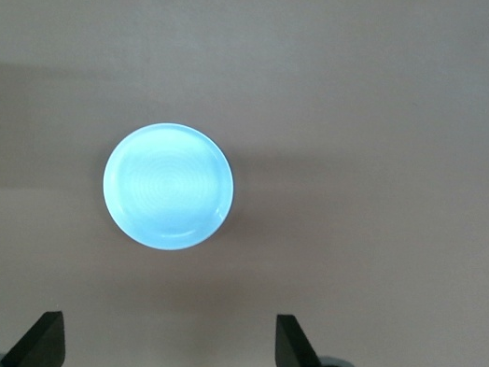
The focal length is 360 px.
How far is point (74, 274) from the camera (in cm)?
56.8
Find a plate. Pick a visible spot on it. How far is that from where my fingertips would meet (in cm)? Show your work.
Where the fingertips would meet: at (173, 323), depth ≈ 16.4 cm
Plate: at (169, 188), depth ≈ 53.0 cm
Forward = object depth − fingertip depth = 53.0 − 16.4 = 36.6 cm
Right of the fingertips ≈ -3.0 cm
Down from the fingertips ≈ -6.5 cm
Distance = √(forward² + right² + down²) = √(36.6² + (-3.0)² + (-6.5)²) = 37.3 cm
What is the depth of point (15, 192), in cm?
53.5
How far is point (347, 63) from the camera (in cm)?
48.3
